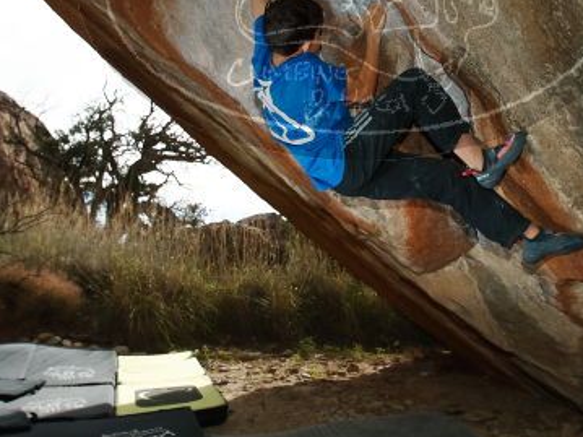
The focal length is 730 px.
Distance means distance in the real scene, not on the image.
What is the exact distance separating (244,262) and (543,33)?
5.50 meters

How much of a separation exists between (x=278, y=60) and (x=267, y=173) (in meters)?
1.34

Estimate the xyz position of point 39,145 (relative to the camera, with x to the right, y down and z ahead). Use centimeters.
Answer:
(-485, -145, 1463)

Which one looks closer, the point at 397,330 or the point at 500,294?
the point at 500,294

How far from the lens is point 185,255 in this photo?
7751 mm

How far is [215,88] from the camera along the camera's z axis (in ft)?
12.7

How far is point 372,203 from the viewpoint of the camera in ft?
12.4

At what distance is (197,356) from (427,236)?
3.25 metres

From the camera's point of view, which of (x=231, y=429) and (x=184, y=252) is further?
(x=184, y=252)

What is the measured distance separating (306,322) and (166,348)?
132 centimetres

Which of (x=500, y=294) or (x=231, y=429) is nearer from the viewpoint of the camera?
(x=500, y=294)

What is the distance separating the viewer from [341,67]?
128 inches

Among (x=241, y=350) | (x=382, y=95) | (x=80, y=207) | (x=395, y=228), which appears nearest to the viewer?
(x=382, y=95)

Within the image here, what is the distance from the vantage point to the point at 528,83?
9.45ft

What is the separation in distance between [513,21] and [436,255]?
4.95ft

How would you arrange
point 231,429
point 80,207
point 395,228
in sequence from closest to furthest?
point 395,228 → point 231,429 → point 80,207

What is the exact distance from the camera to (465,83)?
10.1ft

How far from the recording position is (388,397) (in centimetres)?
520

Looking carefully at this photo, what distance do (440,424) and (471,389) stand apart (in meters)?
1.10

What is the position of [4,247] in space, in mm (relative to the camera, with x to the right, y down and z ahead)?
(-2884, 275, 7750)

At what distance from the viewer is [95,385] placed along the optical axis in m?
5.12

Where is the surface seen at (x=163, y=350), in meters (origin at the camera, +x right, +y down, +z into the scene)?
(-1.13, 1.17, 6.83)

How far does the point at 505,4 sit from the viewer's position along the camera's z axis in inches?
107
